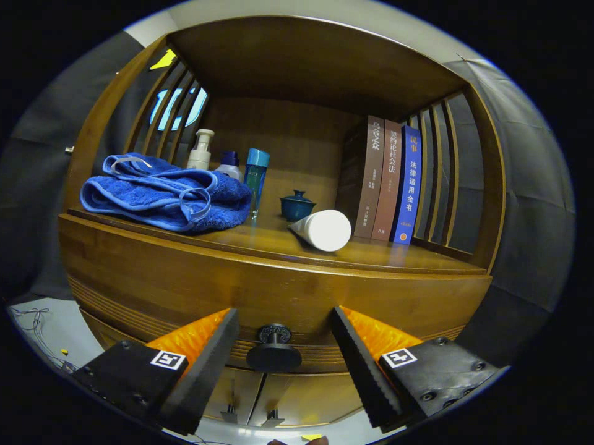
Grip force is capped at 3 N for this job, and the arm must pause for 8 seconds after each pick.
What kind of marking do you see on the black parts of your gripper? Each side has a square black-and-white marker on it.
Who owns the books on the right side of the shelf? I can't tell from the photo.
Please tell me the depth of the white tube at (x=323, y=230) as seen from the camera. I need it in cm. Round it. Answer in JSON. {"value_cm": 16}
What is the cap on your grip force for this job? 3 N
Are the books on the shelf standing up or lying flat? They are standing upright, side by side.
